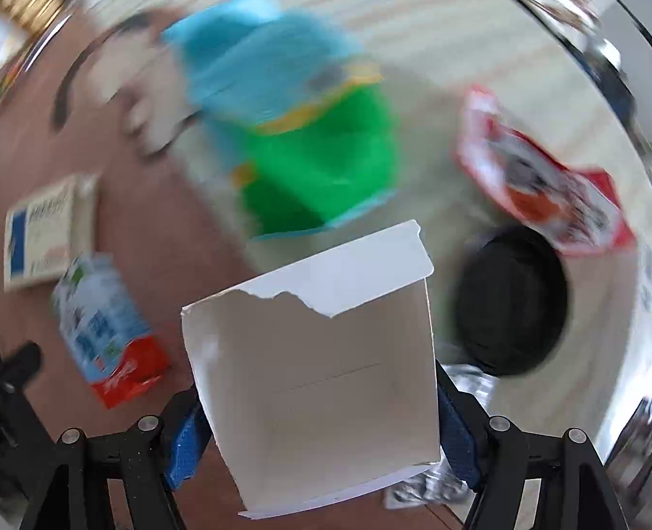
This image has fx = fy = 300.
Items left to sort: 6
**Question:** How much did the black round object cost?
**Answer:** Can't tell from the photo.

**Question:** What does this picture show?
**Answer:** A robot gripper holds an open white box above a surface scattered with colourful wrappers, a small carton and a round black object.

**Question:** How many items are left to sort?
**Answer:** There are 6 items left to sort.

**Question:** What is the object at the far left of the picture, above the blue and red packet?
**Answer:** It is a small, cream-coloured box with a blue patch on it.

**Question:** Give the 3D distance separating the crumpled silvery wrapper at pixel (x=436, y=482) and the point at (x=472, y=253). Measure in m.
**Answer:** 0.168 m

